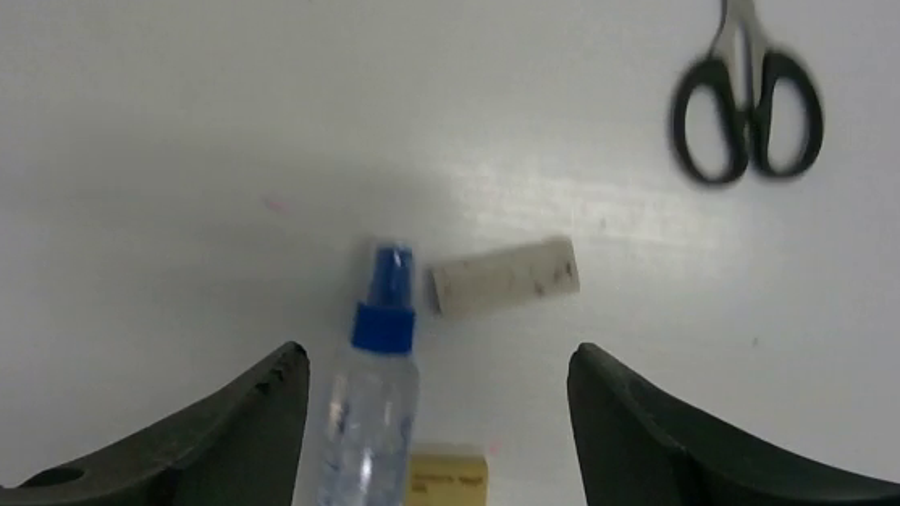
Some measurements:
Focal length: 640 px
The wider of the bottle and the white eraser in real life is the bottle.
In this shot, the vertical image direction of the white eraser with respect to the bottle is up.
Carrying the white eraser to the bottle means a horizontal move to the left in the frame.
